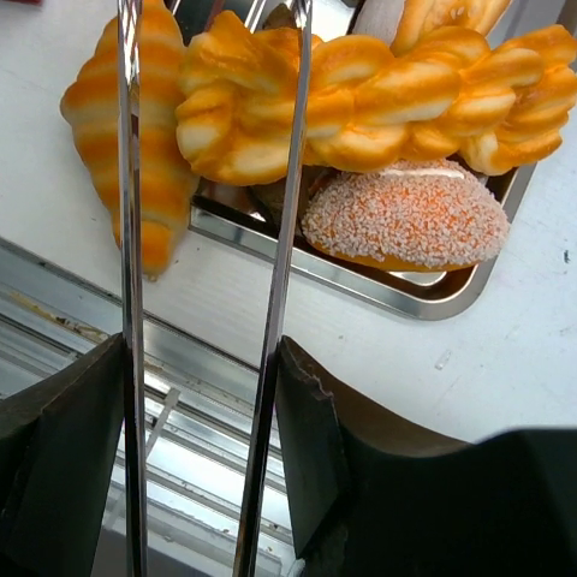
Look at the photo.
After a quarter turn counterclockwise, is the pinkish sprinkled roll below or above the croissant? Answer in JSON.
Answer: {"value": "above"}
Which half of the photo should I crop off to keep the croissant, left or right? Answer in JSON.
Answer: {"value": "right"}
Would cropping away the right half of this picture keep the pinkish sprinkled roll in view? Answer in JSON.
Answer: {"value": "no"}
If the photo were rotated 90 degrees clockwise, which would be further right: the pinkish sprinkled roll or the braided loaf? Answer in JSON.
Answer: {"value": "the braided loaf"}
